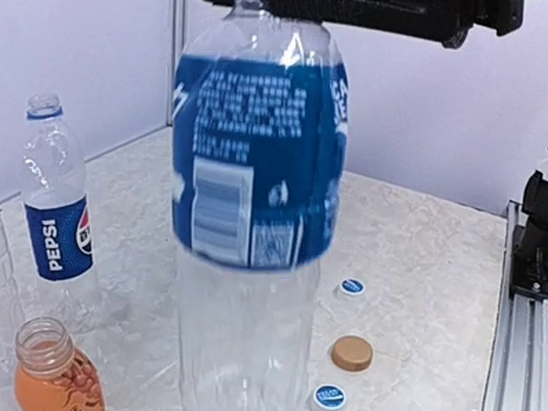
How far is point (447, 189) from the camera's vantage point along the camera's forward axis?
89.2cm

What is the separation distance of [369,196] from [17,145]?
583mm

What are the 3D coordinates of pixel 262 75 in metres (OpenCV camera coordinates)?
(-0.003, -0.039, 0.141)

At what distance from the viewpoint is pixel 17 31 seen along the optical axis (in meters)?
0.649

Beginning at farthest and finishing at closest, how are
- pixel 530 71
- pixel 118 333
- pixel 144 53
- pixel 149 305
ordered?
pixel 144 53, pixel 530 71, pixel 149 305, pixel 118 333

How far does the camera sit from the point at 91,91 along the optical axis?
83.8cm

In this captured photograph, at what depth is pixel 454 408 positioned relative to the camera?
40.4cm

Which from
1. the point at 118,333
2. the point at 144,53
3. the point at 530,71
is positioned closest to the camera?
the point at 118,333

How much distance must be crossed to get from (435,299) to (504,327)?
91 mm

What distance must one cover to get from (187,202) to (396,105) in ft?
2.573

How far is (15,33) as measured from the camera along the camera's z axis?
0.647 meters

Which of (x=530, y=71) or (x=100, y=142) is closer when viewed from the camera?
(x=530, y=71)

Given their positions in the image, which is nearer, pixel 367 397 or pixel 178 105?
pixel 178 105

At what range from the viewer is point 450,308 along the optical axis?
21.31 inches

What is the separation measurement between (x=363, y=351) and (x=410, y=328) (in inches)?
3.04

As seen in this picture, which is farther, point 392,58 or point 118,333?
point 392,58

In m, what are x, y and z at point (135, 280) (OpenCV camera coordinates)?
(-0.158, 0.085, 0.540)

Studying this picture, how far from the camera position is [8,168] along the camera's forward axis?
0.710 meters

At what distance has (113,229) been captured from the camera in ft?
2.084

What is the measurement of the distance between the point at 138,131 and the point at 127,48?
18.4 cm

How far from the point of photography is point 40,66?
715mm

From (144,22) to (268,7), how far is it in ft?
2.859

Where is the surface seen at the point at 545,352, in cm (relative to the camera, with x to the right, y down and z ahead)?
(31.0, 16.0, 47.6)
